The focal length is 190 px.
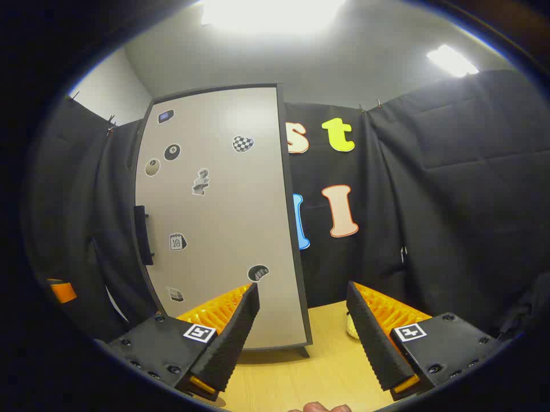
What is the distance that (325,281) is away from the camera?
103.6 cm

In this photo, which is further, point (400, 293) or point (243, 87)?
point (400, 293)

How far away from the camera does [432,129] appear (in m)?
0.54

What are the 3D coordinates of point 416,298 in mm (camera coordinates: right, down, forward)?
(650, 510, 557)

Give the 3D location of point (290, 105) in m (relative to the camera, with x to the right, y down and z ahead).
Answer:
(0.078, -0.795, 1.079)

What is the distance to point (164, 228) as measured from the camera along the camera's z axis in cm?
35.2

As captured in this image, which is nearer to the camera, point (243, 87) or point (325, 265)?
point (243, 87)

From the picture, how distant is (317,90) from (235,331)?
1613mm

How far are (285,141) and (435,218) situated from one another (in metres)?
0.72

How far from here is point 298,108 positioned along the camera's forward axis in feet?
3.52

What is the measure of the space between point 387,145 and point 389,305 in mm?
1013

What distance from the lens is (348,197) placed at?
98.9 centimetres

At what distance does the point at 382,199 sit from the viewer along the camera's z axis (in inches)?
31.90

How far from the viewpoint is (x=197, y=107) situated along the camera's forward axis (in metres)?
0.38

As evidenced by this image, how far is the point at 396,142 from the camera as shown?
2.440ft

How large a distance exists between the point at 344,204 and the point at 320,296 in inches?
28.02

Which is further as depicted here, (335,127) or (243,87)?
(335,127)
